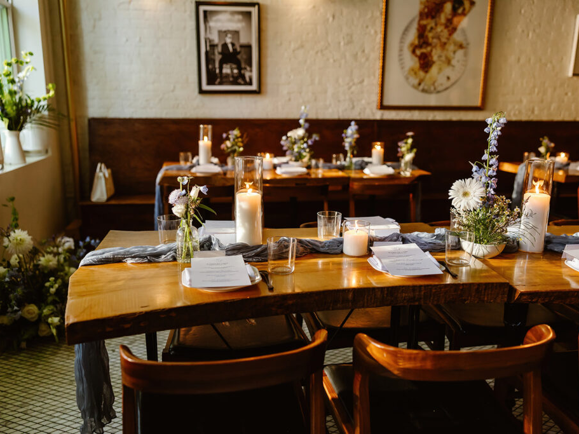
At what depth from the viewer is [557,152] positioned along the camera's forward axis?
5.25 meters

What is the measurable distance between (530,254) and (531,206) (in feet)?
0.59

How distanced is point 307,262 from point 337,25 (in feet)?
12.1

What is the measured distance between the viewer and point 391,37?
15.9 ft

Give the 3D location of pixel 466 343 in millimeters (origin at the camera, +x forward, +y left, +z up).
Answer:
(1813, -638, -457)

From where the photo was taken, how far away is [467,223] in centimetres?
182

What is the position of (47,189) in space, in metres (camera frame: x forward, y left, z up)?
(4.15, 2.01, 0.23)

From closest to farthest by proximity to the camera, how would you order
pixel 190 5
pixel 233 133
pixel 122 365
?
pixel 122 365 < pixel 233 133 < pixel 190 5

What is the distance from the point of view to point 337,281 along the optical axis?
1.53m

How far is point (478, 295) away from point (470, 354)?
52 centimetres

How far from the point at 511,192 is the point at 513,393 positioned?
146 inches

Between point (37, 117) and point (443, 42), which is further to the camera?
point (443, 42)

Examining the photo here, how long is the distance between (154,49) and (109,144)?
3.19 ft

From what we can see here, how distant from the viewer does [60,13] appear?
170 inches

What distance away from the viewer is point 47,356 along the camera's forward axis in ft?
8.63

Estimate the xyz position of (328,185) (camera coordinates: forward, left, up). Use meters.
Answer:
(3.54, -0.28, 0.22)

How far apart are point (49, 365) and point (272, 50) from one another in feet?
11.1

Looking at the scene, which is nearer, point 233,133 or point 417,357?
point 417,357

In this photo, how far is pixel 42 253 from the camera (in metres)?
3.38

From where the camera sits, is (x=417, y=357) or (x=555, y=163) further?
(x=555, y=163)

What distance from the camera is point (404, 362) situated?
3.53ft

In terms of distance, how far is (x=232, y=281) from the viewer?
1.48 meters

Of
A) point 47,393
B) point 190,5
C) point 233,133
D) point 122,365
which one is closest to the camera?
point 122,365
